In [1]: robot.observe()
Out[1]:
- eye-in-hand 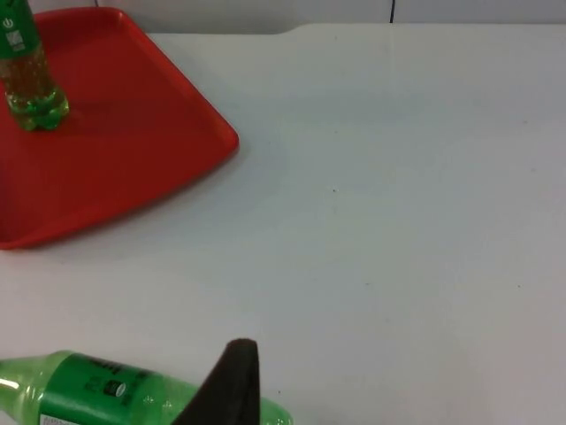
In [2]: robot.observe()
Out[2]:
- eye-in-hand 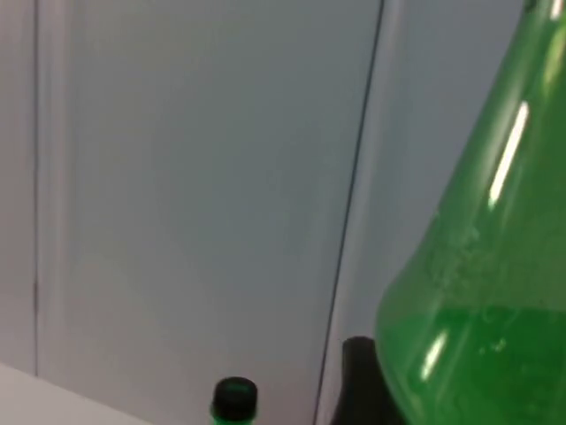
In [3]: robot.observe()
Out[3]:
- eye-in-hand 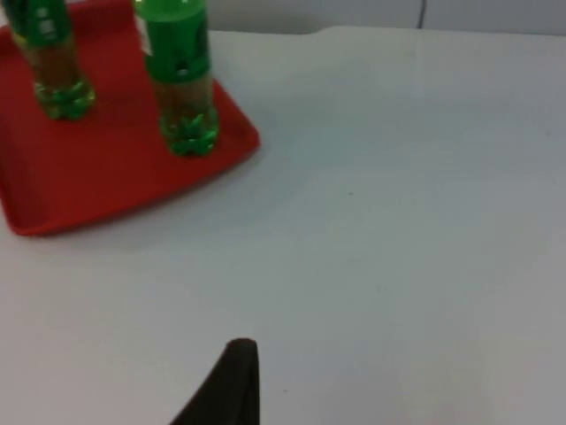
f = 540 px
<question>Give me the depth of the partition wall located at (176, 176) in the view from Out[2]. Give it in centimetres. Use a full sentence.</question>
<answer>The distance between the lens and the partition wall located at (176, 176) in the view from Out[2] is 57.7 cm.</answer>
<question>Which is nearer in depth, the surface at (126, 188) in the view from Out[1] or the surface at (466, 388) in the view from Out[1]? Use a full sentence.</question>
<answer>The surface at (126, 188) in the view from Out[1] and the surface at (466, 388) in the view from Out[1] differ in depth, and the closer of them is the surface at (466, 388) in the view from Out[1].</answer>
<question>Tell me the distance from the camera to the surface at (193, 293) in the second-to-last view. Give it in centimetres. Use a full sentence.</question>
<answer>In camera coordinates, the surface at (193, 293) in the second-to-last view has a depth of 60.4 cm.</answer>
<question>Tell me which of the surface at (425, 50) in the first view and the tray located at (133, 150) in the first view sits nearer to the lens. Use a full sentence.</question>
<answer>Measured from the camera, the closer of the surface at (425, 50) in the first view and the tray located at (133, 150) in the first view is the tray located at (133, 150) in the first view.</answer>
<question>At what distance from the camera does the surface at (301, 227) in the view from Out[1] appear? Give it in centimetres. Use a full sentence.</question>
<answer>The picture puts the surface at (301, 227) in the view from Out[1] at a depth of 49.9 cm.</answer>
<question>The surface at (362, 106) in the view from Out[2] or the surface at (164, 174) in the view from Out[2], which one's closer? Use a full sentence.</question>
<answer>Between the surface at (164, 174) in the view from Out[2] and the surface at (362, 106) in the view from Out[2], the one that comes first in depth is the surface at (362, 106) in the view from Out[2].</answer>
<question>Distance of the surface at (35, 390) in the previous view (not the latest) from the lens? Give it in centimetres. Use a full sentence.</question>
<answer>The picture puts the surface at (35, 390) in the previous view (not the latest) at a depth of 72.5 cm.</answer>
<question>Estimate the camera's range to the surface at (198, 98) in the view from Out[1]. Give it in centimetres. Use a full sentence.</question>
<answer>The distance between the lens and the surface at (198, 98) in the view from Out[1] is 61.4 cm.</answer>
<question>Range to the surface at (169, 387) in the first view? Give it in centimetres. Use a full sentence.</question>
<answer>The surface at (169, 387) in the first view is at a depth of 36.3 cm.</answer>
